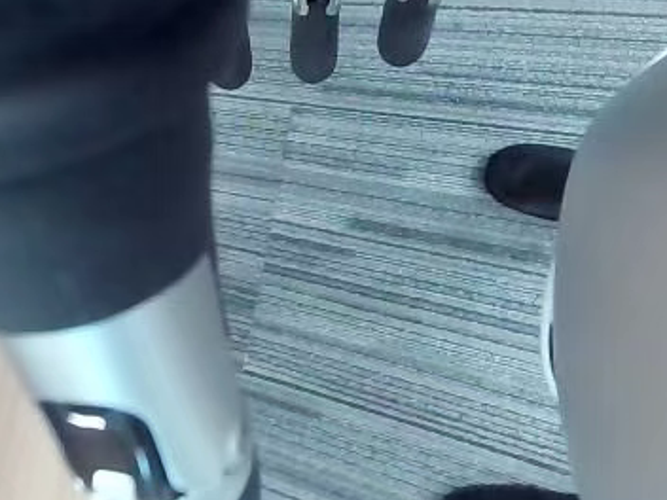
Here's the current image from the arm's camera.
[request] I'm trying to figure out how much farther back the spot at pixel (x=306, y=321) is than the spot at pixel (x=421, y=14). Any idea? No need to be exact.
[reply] The spot at pixel (x=306, y=321) is farther by 0.47 metres.
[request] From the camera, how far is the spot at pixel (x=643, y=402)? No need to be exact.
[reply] Somewhere near 0.18 metres.
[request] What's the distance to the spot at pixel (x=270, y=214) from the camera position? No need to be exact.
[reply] It's roughly 0.65 metres from the lens.
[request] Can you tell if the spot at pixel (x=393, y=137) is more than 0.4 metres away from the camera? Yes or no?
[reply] yes
